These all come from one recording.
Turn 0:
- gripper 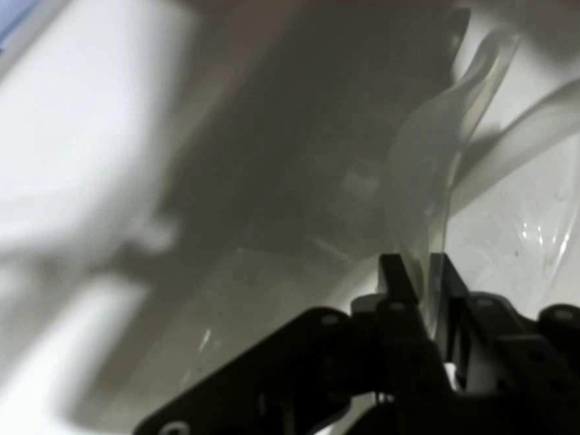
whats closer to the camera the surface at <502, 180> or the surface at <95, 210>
the surface at <95, 210>
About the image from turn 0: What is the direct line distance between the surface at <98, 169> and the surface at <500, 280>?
25.6 centimeters
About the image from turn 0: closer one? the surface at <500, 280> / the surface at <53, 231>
the surface at <53, 231>
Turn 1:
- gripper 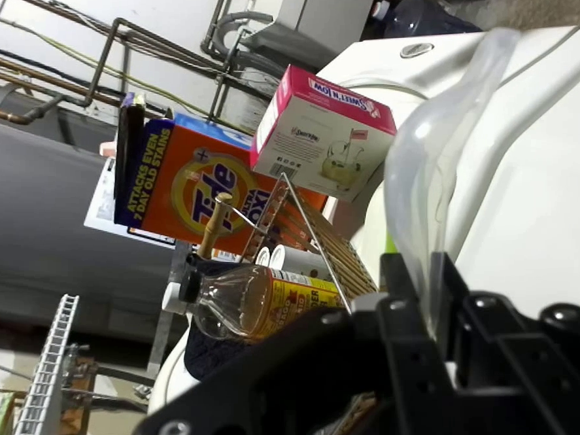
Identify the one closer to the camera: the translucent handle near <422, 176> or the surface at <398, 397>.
the surface at <398, 397>
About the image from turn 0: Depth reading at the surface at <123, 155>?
14.2 centimeters
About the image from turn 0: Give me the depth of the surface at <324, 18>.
15.9 centimeters
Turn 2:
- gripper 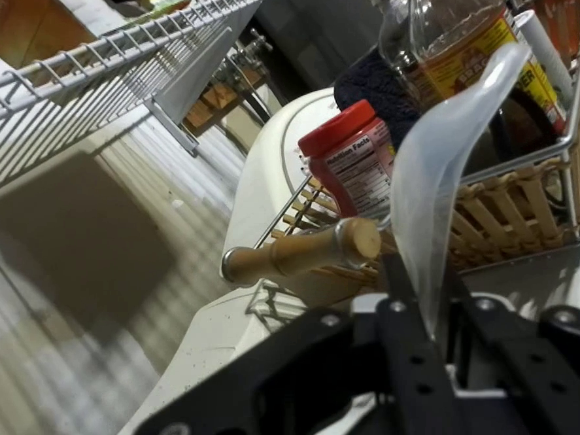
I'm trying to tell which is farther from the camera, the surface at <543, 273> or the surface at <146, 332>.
the surface at <146, 332>
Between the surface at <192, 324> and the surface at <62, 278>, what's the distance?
26.1 centimeters
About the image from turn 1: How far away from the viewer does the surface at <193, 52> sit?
208.4 centimeters
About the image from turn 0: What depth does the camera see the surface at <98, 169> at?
14.1 centimeters
